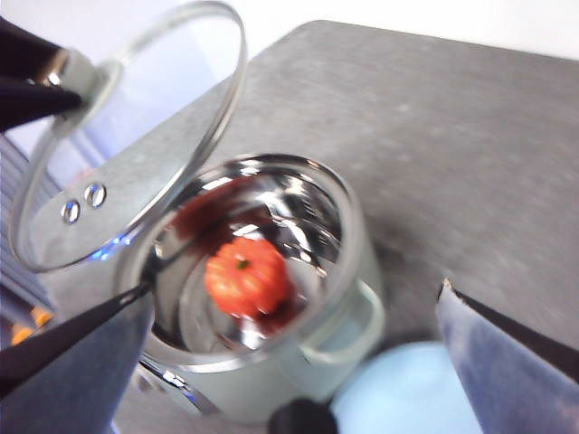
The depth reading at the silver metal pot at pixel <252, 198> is 46.2 centimeters.
